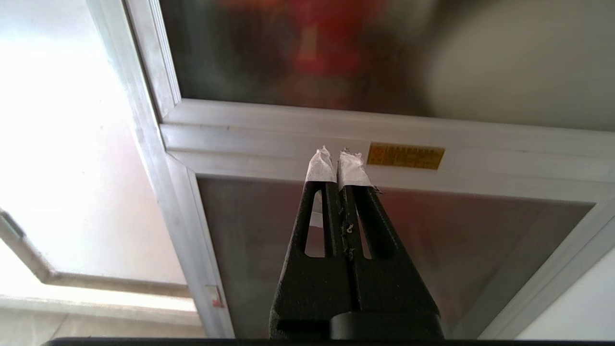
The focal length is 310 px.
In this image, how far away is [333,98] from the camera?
14.13 inches

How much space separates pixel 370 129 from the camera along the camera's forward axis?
368mm

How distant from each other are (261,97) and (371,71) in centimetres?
12.9

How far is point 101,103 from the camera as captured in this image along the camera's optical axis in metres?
0.62

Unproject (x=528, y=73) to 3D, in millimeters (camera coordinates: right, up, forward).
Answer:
(243, 111, 336)

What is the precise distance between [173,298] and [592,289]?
42.96 inches

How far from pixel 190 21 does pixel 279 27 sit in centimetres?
9.1

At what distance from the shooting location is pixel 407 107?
0.36 m

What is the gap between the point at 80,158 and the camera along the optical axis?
2.339ft

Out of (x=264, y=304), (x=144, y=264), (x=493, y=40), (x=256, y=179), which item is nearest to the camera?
(x=493, y=40)

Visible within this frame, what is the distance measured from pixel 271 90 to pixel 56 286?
1172mm

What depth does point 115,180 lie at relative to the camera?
74.9cm

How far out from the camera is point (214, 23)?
31.8 cm

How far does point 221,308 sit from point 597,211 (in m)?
0.67

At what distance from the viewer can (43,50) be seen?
0.56 metres

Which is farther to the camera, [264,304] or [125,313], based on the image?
[125,313]

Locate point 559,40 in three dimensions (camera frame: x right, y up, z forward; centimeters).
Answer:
(26.2, 13.9, 31.6)

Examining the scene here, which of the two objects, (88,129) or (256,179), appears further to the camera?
(88,129)

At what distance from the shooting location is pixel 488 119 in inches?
14.45

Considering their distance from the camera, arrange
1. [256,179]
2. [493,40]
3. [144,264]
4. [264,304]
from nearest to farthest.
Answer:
[493,40] < [256,179] < [264,304] < [144,264]

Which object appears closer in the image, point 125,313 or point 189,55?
point 189,55

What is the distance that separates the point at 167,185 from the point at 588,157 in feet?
1.80

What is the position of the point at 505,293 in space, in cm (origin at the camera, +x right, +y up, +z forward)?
(36.2, -22.0, 55.9)
